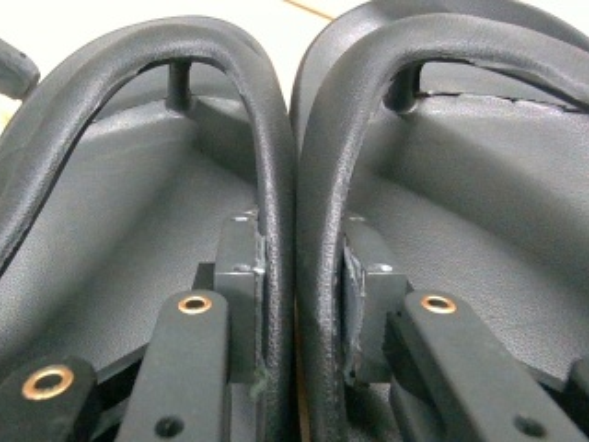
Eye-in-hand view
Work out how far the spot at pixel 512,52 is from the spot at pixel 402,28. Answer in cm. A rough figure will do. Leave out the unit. 3
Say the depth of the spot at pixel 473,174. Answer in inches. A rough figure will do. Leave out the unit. 6
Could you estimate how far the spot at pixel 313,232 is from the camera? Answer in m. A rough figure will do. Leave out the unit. 0.09
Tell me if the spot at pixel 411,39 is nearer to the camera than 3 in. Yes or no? no
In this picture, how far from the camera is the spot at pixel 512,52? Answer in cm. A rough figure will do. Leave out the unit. 11
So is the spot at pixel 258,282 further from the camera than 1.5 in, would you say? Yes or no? yes
